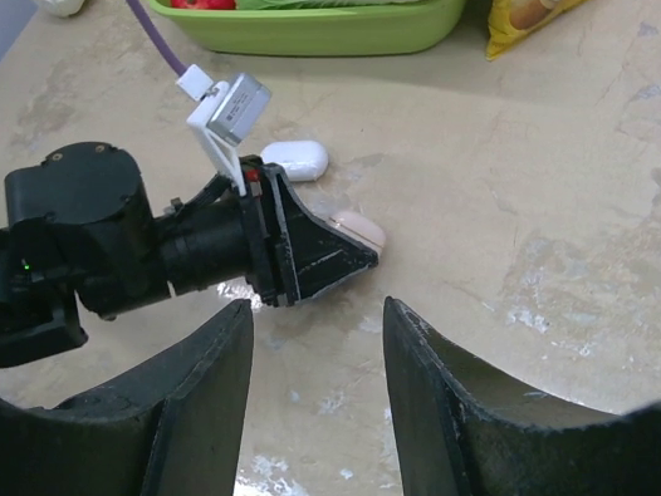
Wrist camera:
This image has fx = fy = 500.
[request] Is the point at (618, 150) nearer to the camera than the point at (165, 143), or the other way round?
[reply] the point at (618, 150)
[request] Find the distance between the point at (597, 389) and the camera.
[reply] Approximately 34.7cm.
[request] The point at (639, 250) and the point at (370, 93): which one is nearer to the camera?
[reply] The point at (639, 250) is nearer the lens.
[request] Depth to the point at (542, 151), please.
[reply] It's 42.8cm away.
